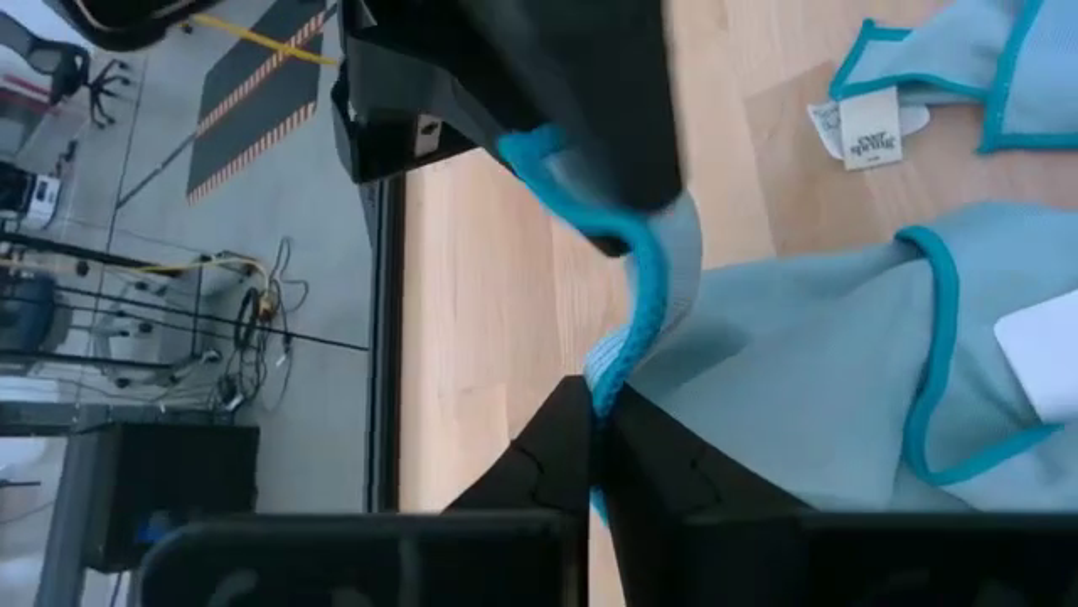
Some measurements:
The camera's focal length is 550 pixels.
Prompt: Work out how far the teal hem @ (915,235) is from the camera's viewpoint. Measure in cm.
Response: Around 22.6 cm.

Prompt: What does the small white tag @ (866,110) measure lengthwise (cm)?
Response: 3.5 cm, roughly.

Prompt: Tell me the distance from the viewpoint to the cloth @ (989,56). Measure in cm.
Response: Looks like 23.6 cm.

